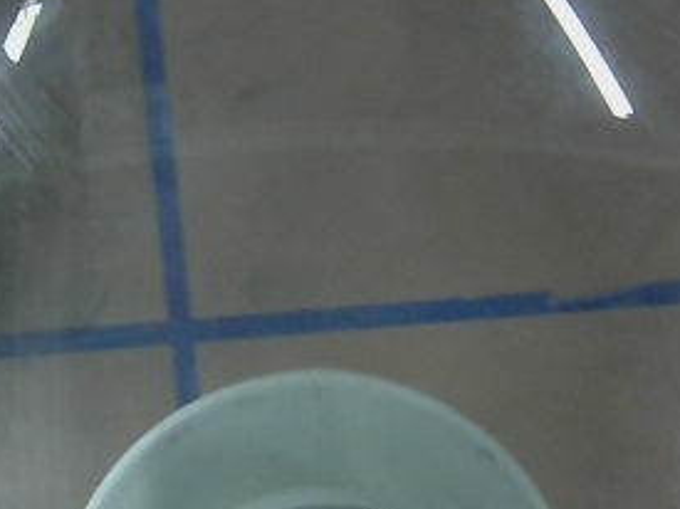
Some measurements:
nearest to cam (the spot at (310, 507)|the spot at (154, 273)) = spot at (310, 507)
the spot at (359, 366) z distance from camera (cm) = 47.4
camera depth of the spot at (246, 258) (cm) = 44.2
the spot at (399, 305)–the spot at (310, 507) distance (cm) = 33.8
the spot at (166, 275) camera range (cm) = 40.6
